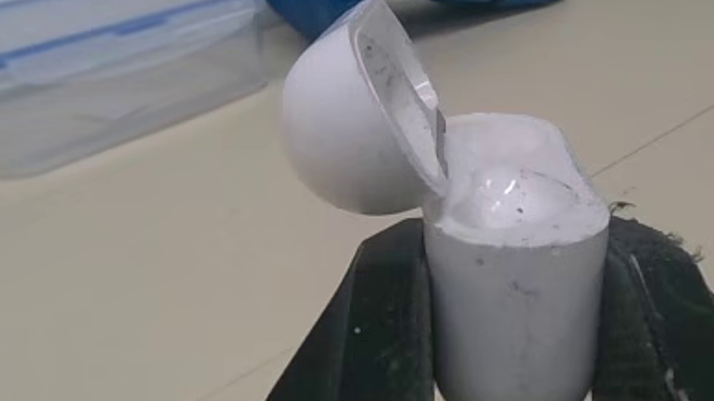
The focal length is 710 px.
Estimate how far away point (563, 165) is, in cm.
8.7
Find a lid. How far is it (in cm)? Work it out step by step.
Pixel: (361, 119)
Edge pixels: (319, 39), (404, 209)
Span in pixels = sqrt((404 - 319)**2 + (209 - 39)**2) = 190 px
Actual span ~ 2.1 cm
Distance from the camera = focal length * actual span / span in pixels = 710 * 2.1 / 190 = 7.8 cm
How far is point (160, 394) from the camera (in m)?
0.254
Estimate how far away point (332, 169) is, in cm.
7.6
